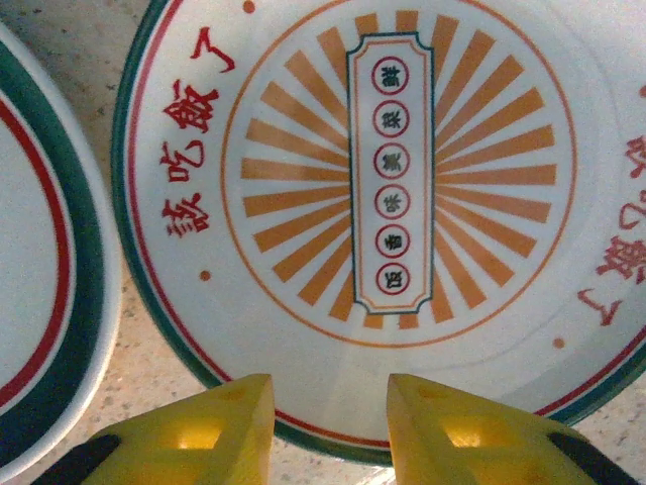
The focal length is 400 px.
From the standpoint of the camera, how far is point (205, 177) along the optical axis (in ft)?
0.405

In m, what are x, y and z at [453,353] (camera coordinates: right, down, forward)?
(0.044, 0.037, 0.135)

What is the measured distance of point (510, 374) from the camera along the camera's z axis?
0.133m

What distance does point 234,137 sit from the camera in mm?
123

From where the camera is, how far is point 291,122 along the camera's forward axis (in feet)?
0.402

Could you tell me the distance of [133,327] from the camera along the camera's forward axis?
0.142 metres

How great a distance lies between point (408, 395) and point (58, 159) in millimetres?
119

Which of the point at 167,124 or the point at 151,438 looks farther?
the point at 167,124

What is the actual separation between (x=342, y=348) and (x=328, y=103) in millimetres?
80

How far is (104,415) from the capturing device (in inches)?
5.89

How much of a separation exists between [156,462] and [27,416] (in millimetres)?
113

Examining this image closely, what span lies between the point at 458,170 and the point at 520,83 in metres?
0.031

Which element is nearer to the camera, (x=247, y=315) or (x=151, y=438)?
(x=151, y=438)

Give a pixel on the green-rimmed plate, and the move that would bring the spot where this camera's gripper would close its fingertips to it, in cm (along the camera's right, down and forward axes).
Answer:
[40, 274], offset (-9.9, -2.5, 4.1)

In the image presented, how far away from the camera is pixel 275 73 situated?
4.69 inches

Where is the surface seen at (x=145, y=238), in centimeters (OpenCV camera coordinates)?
(-5.4, -0.2, 11.9)

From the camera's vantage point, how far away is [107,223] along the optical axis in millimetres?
115
